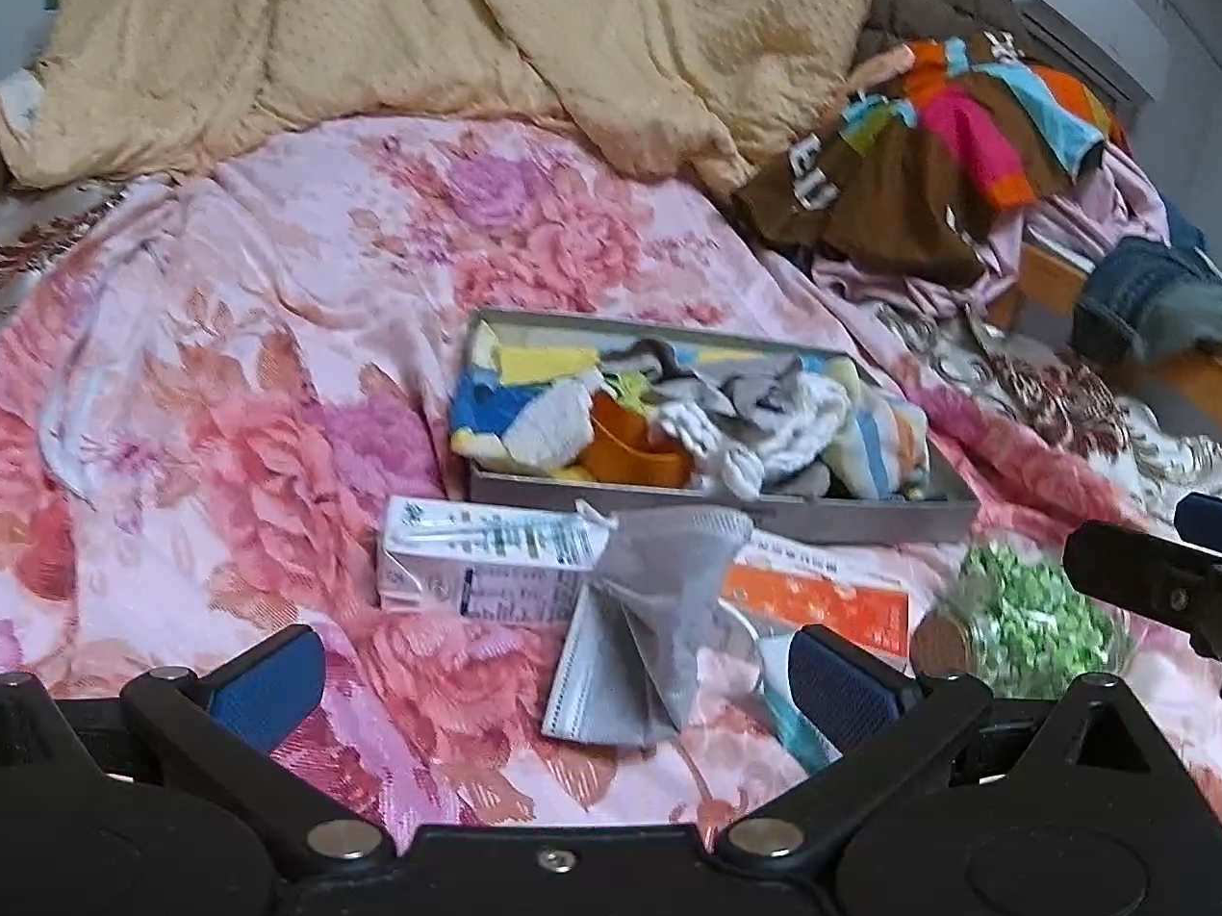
Give me the longest visible dimension of the grey cloth at <625, 678>. Answer in inches. No need to be exact. Write numbers in words.
Four inches.
Need the farther of the grey cloth at <625, 678> and the grey tray at <850, 522> from the camera.
The grey tray.
dist the grey tray at <850, 522> to the grey cloth at <625, 678>? Answer in inches. No need to be exact. Write numbers in words.
Nine inches.
